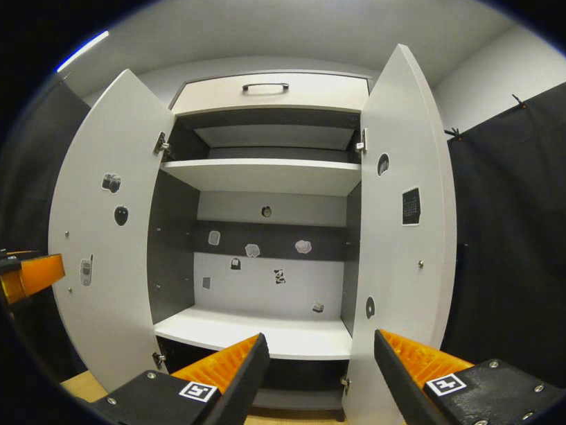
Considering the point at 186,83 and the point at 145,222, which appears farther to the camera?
the point at 186,83

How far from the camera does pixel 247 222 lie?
2.051ft

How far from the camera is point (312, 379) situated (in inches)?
17.22

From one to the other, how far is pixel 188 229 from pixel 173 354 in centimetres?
40.3

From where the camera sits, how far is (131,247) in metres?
0.352

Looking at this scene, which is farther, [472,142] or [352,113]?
[472,142]

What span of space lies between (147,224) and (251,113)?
1.208 ft

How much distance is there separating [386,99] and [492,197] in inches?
29.69

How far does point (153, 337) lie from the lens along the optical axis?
13.94 inches

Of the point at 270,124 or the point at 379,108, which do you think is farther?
the point at 270,124

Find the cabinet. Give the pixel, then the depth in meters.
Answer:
(265, 177), 0.520 meters

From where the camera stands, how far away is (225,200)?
2.121 ft

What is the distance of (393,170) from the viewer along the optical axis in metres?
0.245

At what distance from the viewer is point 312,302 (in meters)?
0.559

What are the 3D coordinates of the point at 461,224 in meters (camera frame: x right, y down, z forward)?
(0.622, 0.032, 0.586)

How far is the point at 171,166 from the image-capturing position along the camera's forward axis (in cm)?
45.6

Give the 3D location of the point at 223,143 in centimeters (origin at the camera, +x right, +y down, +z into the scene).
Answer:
(-19.7, -25.1, 66.4)

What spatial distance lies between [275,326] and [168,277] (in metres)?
0.298
